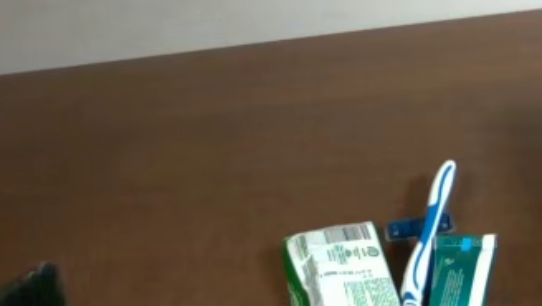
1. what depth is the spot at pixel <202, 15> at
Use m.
0.622m
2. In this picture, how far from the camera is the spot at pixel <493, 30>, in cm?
54.2cm
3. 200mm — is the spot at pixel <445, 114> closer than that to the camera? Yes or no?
no
